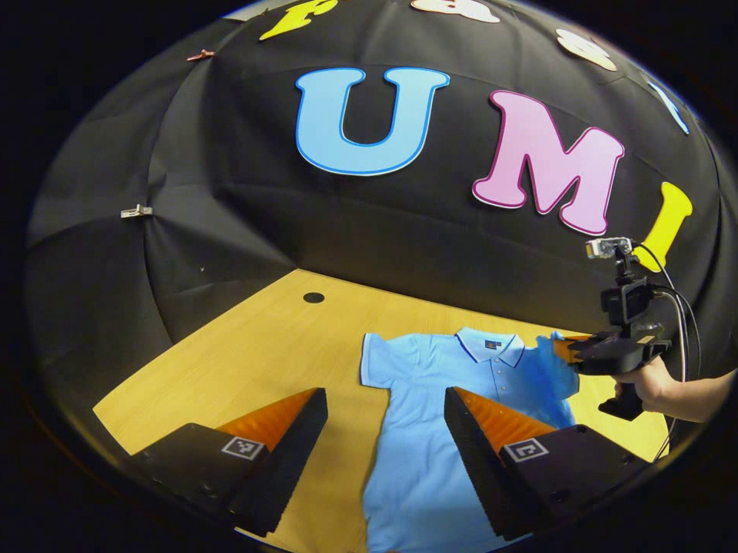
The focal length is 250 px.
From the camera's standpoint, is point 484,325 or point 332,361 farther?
point 484,325

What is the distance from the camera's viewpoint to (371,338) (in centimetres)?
47.7

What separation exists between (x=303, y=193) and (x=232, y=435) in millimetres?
553

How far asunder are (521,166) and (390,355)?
49.3cm

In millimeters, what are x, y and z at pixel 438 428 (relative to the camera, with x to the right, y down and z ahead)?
(89, 236, 271)

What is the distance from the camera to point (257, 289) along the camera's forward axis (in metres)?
0.687

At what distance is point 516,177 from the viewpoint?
0.391m

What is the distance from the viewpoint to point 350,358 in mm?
412

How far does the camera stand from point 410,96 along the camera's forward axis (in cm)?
36.4

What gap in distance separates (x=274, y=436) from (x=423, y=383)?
333mm

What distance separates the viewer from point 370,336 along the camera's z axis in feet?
1.571

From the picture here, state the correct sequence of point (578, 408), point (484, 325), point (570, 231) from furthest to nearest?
point (484, 325)
point (570, 231)
point (578, 408)

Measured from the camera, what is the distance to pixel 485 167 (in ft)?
1.323

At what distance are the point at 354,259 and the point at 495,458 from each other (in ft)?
1.991

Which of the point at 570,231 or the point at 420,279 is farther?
the point at 420,279

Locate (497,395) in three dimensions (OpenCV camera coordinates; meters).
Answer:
(0.220, 0.238, 0.347)

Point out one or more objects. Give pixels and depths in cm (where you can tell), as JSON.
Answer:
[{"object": "yellow wooden table", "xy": [244, 353], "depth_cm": 37.9}, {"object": "light blue polo shirt", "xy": [429, 399], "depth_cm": 32.9}, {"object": "cable", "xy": [678, 306]}, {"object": "raised sleeve", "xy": [550, 365]}]

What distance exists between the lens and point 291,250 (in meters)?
0.687
